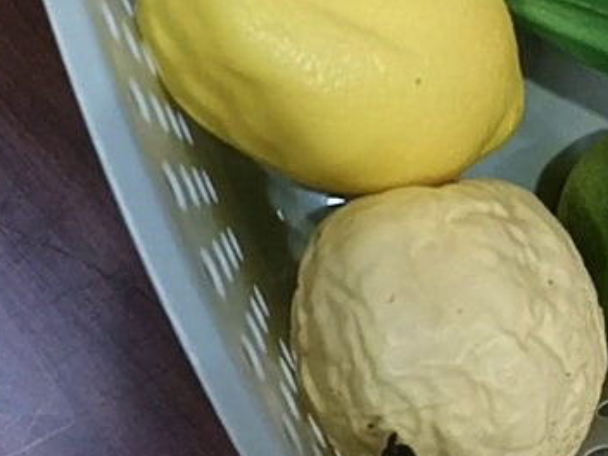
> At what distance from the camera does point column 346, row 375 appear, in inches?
About 3.9 inches
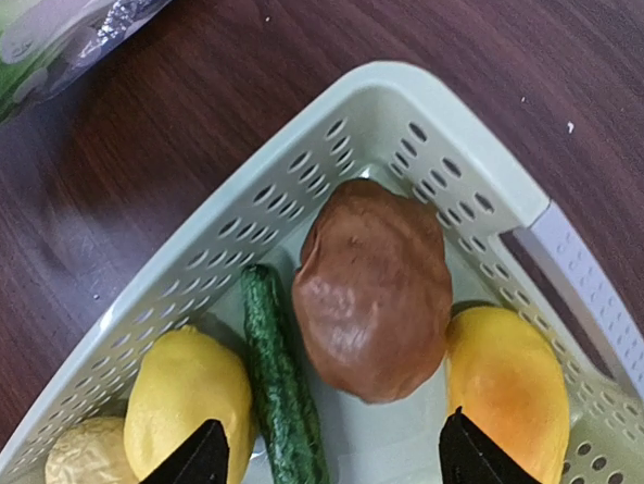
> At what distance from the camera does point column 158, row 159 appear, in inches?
About 7.4 inches
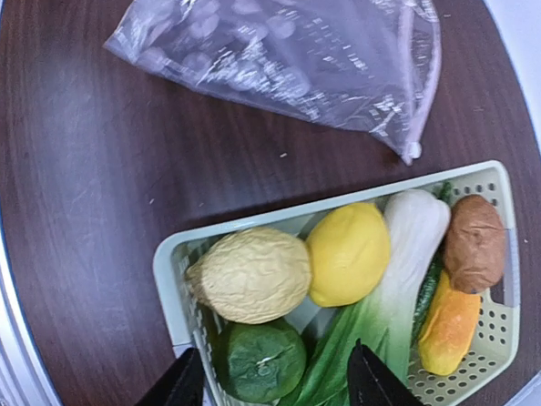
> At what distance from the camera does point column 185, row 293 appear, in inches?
About 7.3 inches
